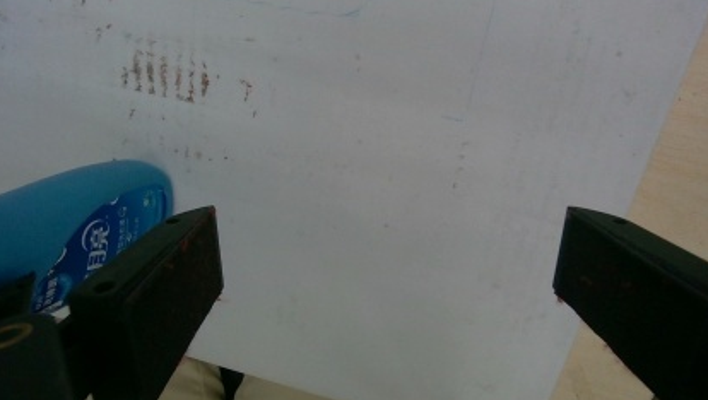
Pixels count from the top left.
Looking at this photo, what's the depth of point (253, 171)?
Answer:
11.8 in
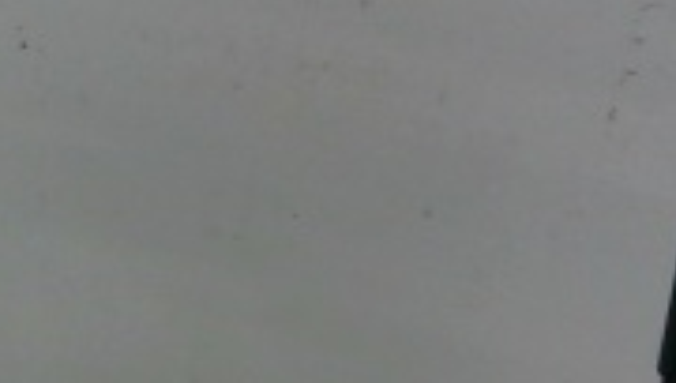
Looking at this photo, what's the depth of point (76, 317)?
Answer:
11.4 in
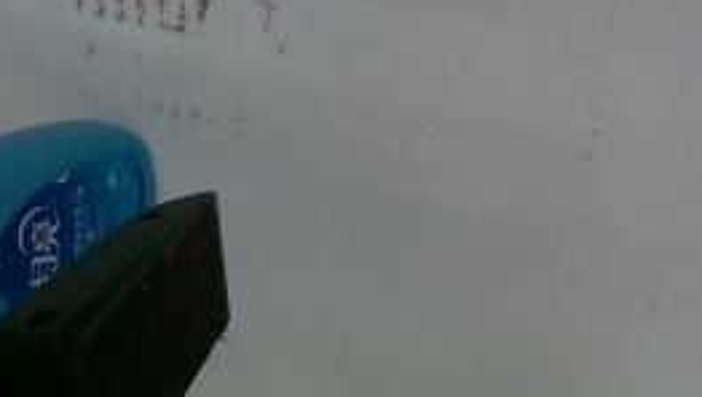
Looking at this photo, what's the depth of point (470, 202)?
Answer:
11.5 in
